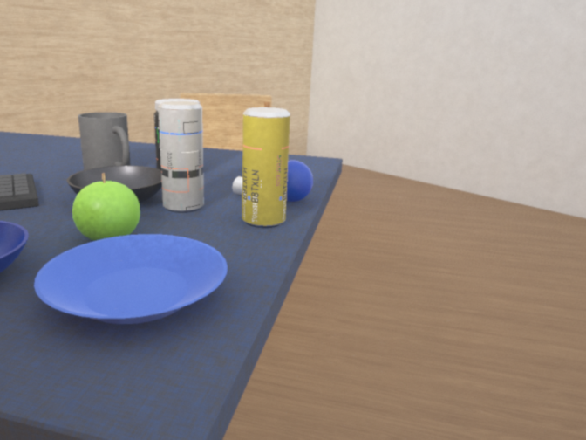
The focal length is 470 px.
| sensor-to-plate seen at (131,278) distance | 40.8 centimeters |
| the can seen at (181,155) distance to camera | 55.8 centimeters |
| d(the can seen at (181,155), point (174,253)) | 16.4 centimeters |
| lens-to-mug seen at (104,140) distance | 69.3 centimeters |
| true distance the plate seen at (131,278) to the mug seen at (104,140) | 36.3 centimeters |
